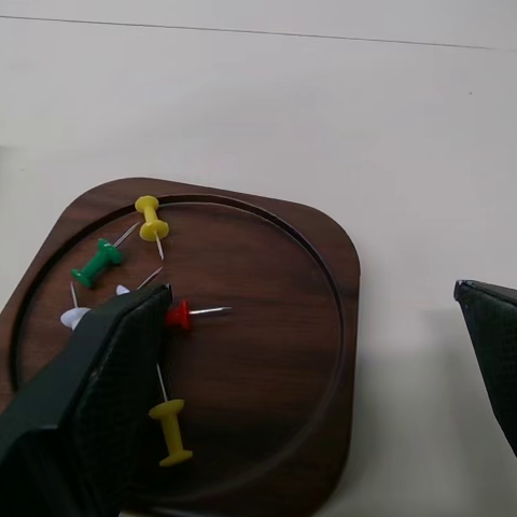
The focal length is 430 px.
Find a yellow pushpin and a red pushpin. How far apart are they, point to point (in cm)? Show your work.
Yellow pushpin: at (165, 411), depth: about 9.6 cm
Red pushpin: at (177, 317), depth: about 11.3 cm
Offset in the image plane: about 1.9 cm
Depth offset = 11.3 - 9.6 = 1.7 cm
Total distance = sqrt(offset in the image plane^2 + depth offset^2) = sqrt(1.9^2 + 1.7^2) = 2.5 cm
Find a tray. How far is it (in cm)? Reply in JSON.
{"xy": [261, 372], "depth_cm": 10.6}
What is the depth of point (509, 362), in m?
0.080
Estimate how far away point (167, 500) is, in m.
0.087
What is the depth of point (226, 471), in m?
0.093
